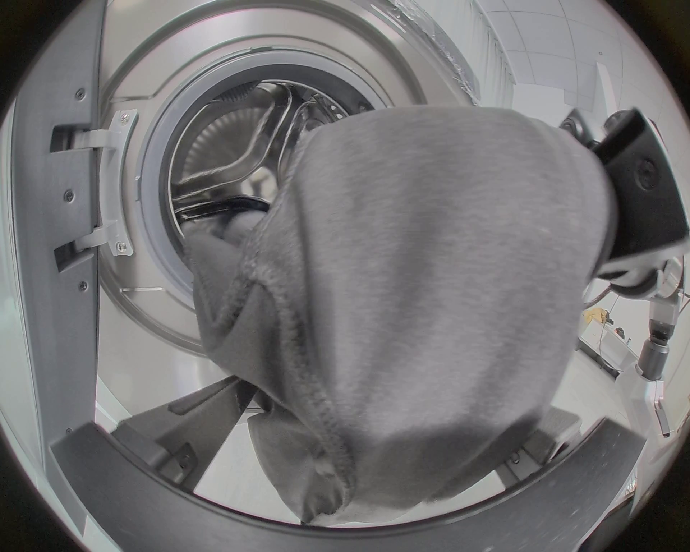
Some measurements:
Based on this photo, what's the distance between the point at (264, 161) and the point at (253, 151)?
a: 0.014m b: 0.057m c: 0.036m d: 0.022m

c

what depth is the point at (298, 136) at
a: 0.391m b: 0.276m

a

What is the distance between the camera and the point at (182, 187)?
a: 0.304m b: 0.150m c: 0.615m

a

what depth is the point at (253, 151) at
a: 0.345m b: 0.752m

a

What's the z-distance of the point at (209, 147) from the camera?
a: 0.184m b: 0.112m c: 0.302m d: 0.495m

c

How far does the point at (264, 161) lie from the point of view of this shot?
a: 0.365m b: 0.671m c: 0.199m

a

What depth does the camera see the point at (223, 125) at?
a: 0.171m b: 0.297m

b

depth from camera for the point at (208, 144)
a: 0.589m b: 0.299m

b

